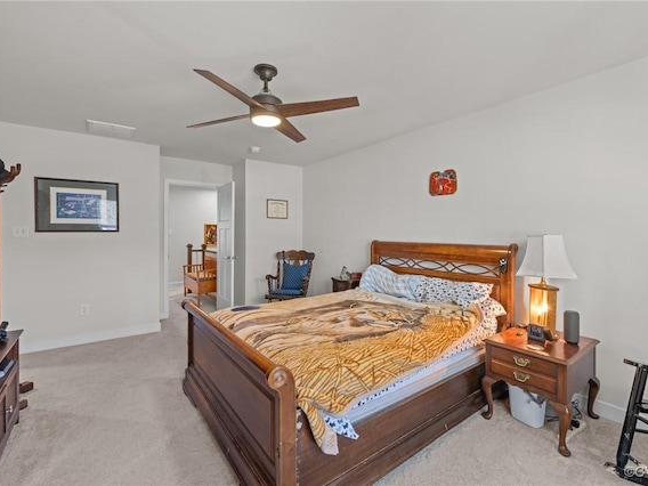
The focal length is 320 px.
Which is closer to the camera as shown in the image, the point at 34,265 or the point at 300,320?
the point at 300,320

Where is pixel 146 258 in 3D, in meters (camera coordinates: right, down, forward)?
(-2.38, 0.21, 4.39)

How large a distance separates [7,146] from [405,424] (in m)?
4.75

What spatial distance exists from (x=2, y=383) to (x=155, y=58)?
2.24m

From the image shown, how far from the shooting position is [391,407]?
1.84 meters

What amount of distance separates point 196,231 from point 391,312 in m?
6.93

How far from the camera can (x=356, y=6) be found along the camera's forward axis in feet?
5.52

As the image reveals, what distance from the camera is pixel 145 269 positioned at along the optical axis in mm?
4391

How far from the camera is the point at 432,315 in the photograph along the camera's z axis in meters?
2.62

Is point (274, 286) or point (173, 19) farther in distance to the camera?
point (274, 286)

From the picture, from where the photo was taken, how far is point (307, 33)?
1.91m

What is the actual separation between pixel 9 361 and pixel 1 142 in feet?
8.66

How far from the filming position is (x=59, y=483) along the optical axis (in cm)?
178

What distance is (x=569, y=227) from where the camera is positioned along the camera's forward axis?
2498mm

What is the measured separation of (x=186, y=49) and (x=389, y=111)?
1.81 m

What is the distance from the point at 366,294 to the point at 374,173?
167 cm

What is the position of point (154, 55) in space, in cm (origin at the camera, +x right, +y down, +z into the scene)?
(-112, -124, 216)

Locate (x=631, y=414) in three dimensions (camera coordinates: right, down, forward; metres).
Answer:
(1.71, 0.96, 1.76)

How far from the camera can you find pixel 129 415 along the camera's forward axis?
2417mm

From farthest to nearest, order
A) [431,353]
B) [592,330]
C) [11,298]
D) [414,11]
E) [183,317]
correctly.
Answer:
[183,317]
[11,298]
[592,330]
[431,353]
[414,11]

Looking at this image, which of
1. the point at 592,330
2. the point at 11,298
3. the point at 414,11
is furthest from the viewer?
the point at 11,298

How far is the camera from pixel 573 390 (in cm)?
201

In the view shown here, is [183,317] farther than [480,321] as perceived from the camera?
Yes
